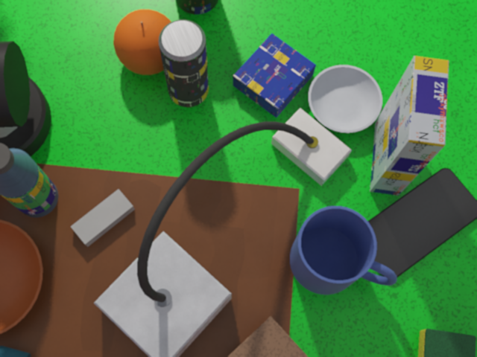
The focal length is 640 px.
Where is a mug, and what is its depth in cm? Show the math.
Position in the image: (336, 252)
Opposite edges: (290, 256), (376, 243)
Size in the image = sqrt((376 - 290)^2 + (256 - 243)^2) = 87 px
Real size ≈ 10.1 cm
Distance = focal length * real size / size in the image = 640 * 10.1 / 87 = 74.3 cm
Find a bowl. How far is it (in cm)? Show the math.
Position in the image: (345, 98)
Opposite edges: (308, 98), (381, 98)
Size in the image = 381 - 308 = 73 px
Real size ≈ 9.4 cm
Distance = focal length * real size / size in the image = 640 * 9.4 / 73 = 82.4 cm
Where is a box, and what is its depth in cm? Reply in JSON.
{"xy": [411, 126], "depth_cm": 63.8}
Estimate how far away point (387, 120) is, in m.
0.752
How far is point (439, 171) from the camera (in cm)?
80.8
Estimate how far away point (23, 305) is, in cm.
74.1
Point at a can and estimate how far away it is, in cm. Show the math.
Position in the image: (185, 62)
Opposite edges: (163, 64), (207, 62)
Size in the image = sqrt((207 - 163)^2 + (64 - 62)^2) = 44 px
Real size ≈ 5.1 cm
Distance = focal length * real size / size in the image = 640 * 5.1 / 44 = 74.2 cm
